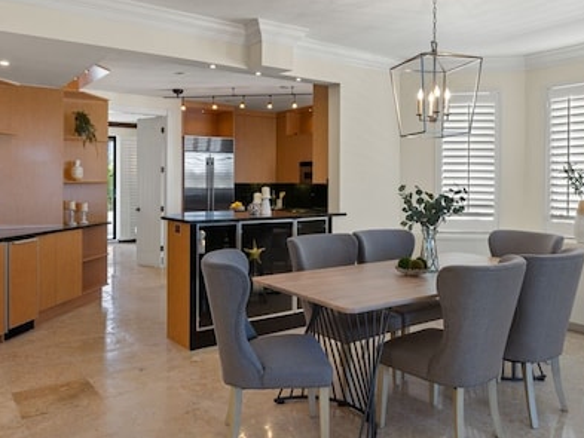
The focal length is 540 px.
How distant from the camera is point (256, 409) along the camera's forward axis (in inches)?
129

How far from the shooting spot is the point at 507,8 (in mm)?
3852

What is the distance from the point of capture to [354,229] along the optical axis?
5356mm

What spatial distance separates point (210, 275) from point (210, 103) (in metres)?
6.06

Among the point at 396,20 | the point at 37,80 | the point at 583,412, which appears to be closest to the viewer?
the point at 583,412

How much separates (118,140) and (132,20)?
7.19 m

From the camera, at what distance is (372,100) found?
542 cm

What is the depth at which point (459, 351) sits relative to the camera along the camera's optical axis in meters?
2.65

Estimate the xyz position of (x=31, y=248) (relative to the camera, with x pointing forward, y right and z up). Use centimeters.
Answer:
(477, -229, -25)

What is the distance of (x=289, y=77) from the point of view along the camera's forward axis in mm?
4889

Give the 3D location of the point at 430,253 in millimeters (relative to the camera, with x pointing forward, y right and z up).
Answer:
(3423, 880, -213)

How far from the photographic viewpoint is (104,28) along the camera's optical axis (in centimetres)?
371

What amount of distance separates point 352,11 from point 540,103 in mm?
2480

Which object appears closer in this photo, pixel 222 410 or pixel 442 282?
pixel 442 282

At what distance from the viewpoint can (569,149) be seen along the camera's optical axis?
16.5ft

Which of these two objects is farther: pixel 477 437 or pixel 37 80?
pixel 37 80

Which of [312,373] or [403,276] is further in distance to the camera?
[403,276]

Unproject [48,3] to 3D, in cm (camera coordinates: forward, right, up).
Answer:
(346, -160, 142)

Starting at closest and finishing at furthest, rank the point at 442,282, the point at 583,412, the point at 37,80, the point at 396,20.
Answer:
the point at 442,282 → the point at 583,412 → the point at 396,20 → the point at 37,80

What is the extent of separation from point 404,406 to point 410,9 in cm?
276

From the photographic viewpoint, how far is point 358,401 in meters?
3.20

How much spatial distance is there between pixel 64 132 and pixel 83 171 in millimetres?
479

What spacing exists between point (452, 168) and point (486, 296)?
127 inches
